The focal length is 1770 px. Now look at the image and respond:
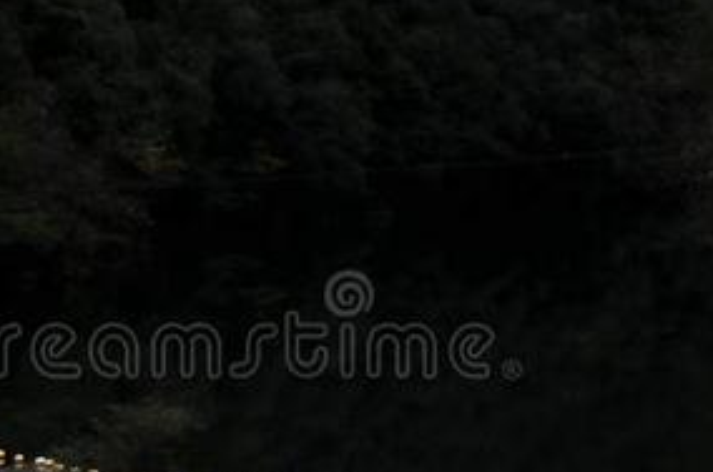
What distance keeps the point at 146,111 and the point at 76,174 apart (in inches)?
436

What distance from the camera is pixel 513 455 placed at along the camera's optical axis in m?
33.7

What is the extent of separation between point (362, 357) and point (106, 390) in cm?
822

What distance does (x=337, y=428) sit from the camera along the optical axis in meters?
36.7

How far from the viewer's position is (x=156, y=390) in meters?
40.5

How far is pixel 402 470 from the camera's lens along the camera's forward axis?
107ft

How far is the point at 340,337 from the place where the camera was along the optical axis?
50314 millimetres

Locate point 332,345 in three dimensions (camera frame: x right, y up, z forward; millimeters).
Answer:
(-659, -3018, 48818)

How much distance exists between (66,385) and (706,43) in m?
45.2

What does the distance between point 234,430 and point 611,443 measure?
760cm

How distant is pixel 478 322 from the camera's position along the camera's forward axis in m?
53.5

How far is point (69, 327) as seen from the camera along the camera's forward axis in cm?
5246

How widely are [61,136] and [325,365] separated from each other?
22.9 m

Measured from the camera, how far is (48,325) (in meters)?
53.1

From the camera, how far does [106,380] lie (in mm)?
42266

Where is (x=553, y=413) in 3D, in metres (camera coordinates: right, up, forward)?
(4.21, -3.80, 38.14)

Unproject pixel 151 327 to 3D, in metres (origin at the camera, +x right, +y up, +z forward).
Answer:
(-6.10, -2.73, 52.37)
